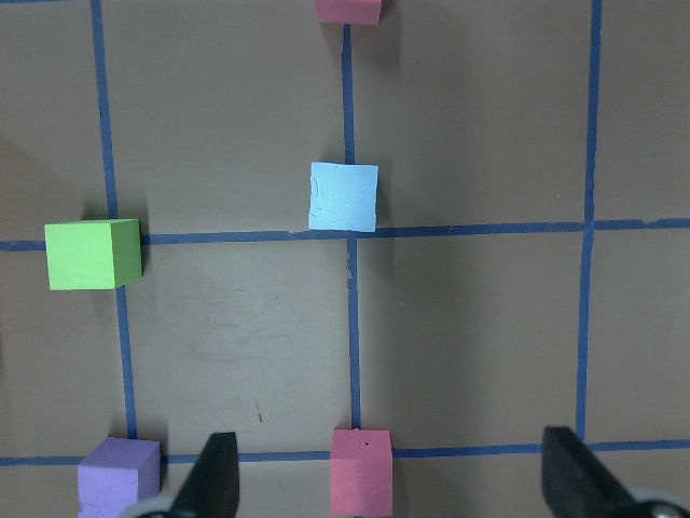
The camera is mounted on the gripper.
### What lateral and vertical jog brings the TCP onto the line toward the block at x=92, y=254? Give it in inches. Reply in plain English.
Aligning the claw with the block at x=92, y=254 in the tool frame takes 9.7 inches to the left and 1.2 inches up.

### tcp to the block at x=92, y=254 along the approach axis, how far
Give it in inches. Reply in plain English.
Ignoring sideways offset, the block at x=92, y=254 is ahead of the fingertips along the gripper's pointing direction by 11.6 inches.

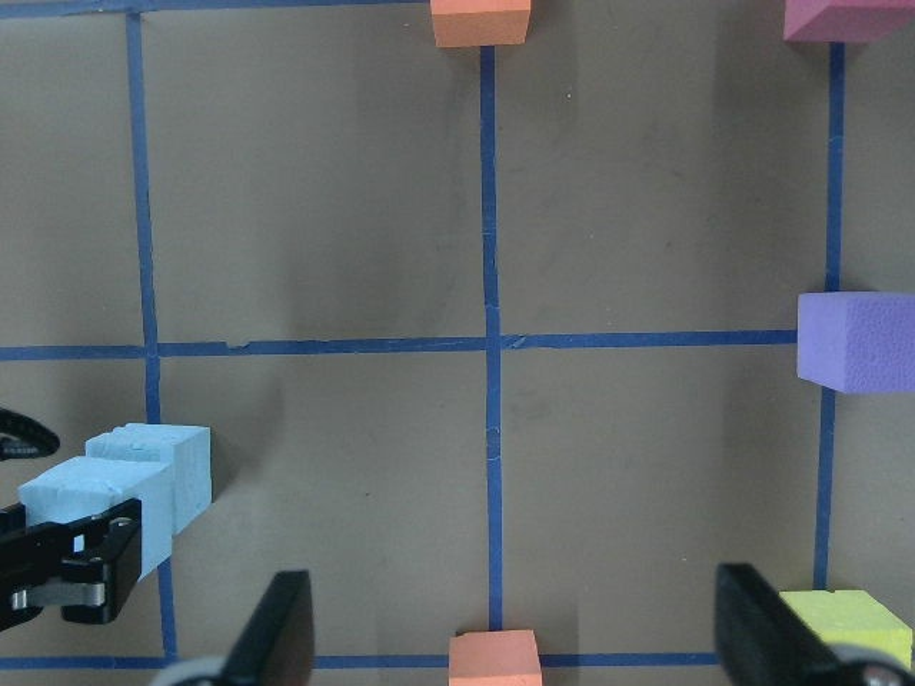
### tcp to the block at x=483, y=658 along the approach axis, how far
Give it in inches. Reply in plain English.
Ignoring sideways offset, the block at x=483, y=658 is ahead of the fingertips along the gripper's pointing direction by 10.9 inches.

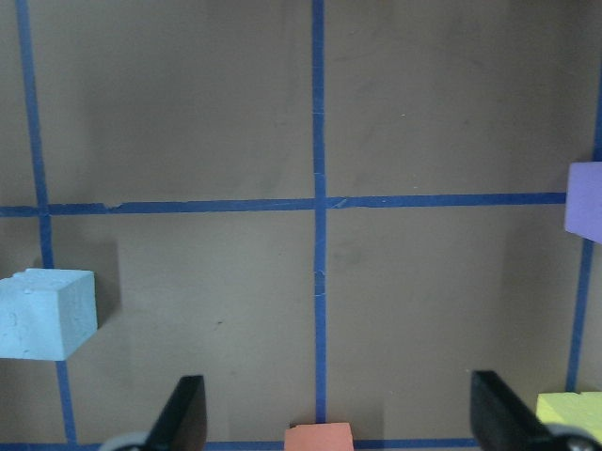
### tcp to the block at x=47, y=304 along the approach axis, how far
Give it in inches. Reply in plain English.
Ignoring sideways offset, the block at x=47, y=304 is ahead of the fingertips along the gripper's pointing direction by 7.0 inches.

